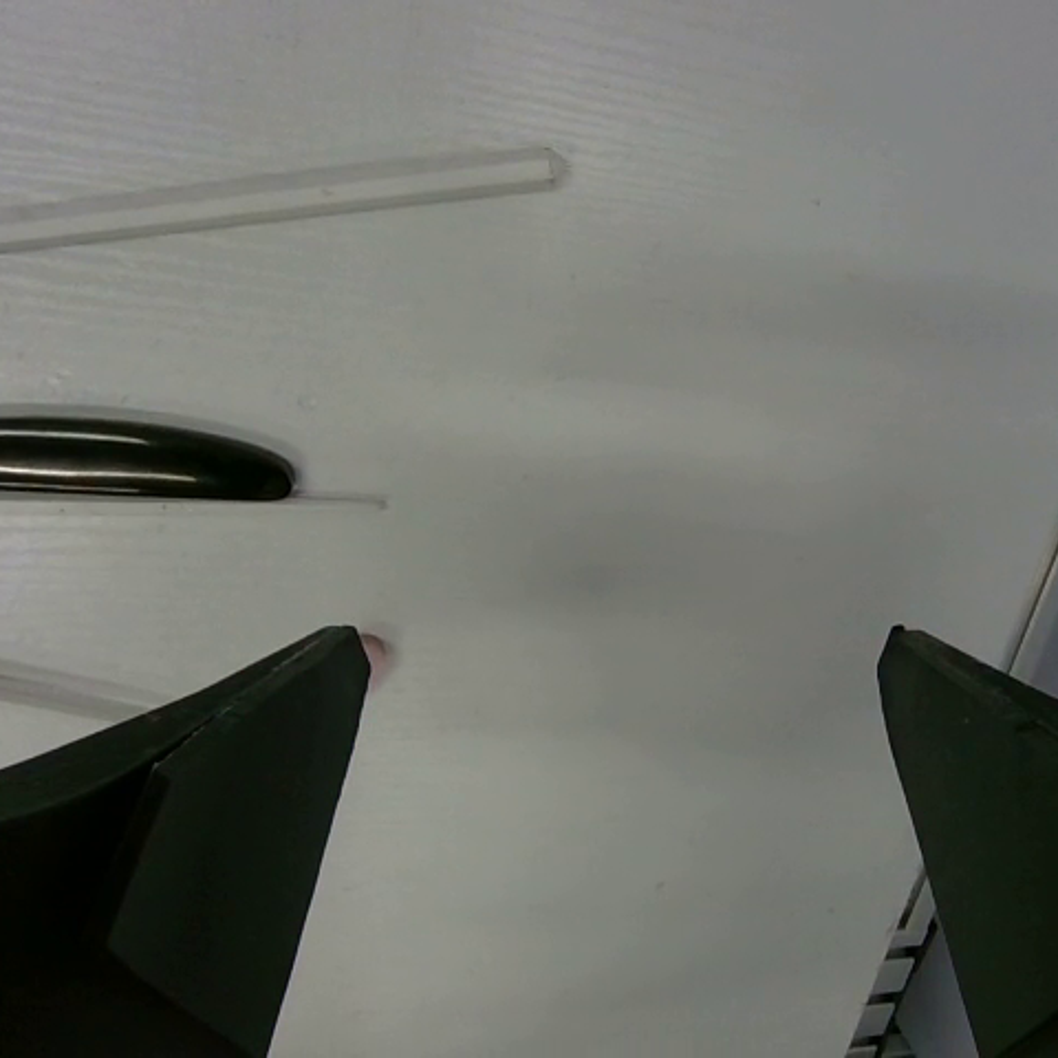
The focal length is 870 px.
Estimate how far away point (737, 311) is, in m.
0.215
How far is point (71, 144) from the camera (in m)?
0.171
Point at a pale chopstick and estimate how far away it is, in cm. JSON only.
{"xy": [250, 199], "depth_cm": 18.1}
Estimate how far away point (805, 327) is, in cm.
22.0
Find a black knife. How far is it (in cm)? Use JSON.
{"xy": [104, 459], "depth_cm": 19.6}
